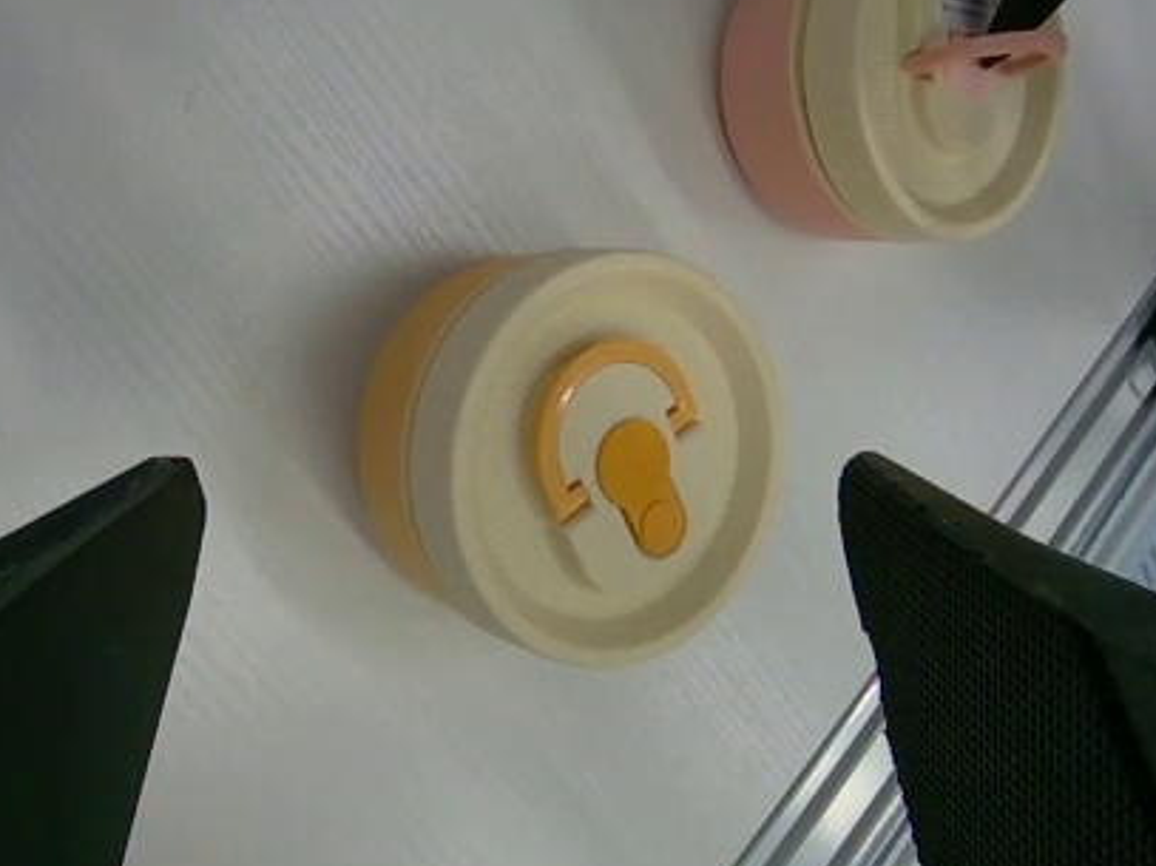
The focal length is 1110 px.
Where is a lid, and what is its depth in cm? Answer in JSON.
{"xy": [592, 461], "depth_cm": 29.8}
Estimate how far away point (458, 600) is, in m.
0.298
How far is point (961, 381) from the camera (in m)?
0.480
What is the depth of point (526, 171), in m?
0.357
